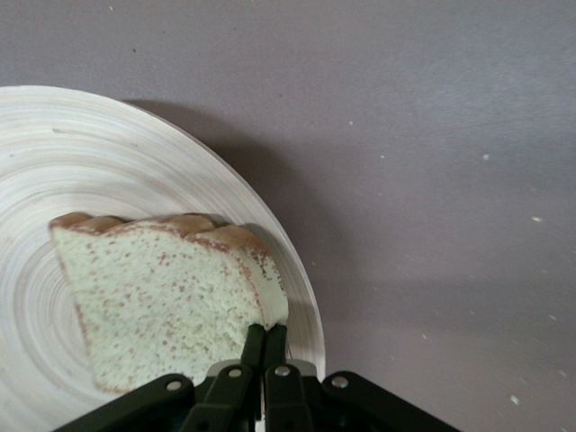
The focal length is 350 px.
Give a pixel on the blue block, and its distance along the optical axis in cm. I don't see the blue block anywhere in the frame.
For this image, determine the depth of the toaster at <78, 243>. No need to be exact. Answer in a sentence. I don't see any toaster in this image.
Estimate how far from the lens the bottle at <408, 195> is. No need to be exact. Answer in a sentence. I don't see the bottle anywhere in the frame.
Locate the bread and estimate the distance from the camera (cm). <162, 297>, 19cm
